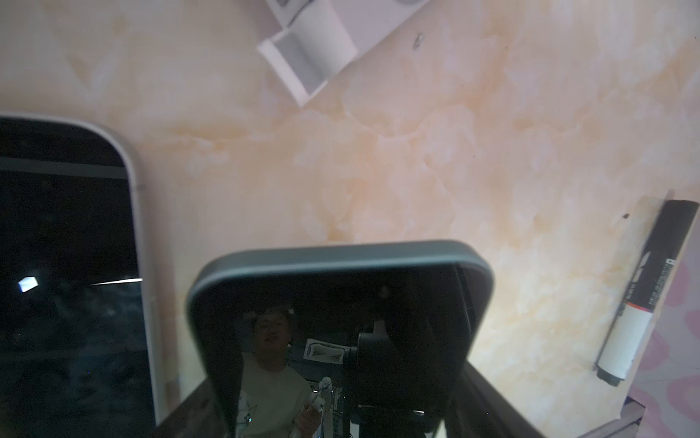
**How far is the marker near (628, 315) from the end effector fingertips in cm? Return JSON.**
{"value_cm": 25.4}

